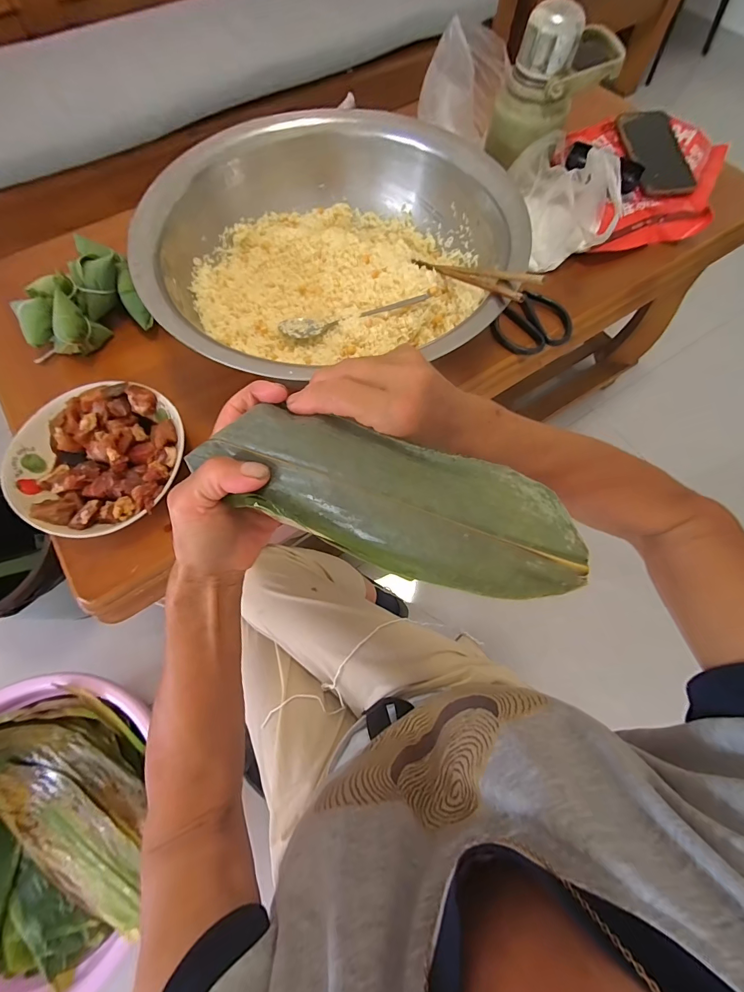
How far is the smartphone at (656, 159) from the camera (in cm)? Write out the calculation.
Edge pixels: (638, 111), (671, 197)
Actual size parallel to the image plane ≈ 13.5 cm
Size in pixels = √((671 − 638)² + (197 − 111)²) = 92 px
Focal length ≈ 380 px
Depth = focal length × actual size ÷ size in pixels = 380 × 13.5 ÷ 92 = 55.8 cm
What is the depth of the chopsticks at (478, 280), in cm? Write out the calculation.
Edge pixels: (412, 261), (542, 278)
Actual size parallel to the image plane ≈ 14.3 cm
Size in pixels = √((542 − 412)² + (278 − 261)²) = 131 px
Depth = focal length × actual size ÷ size in pixels = 380 × 14.3 ÷ 131 = 41.5 cm
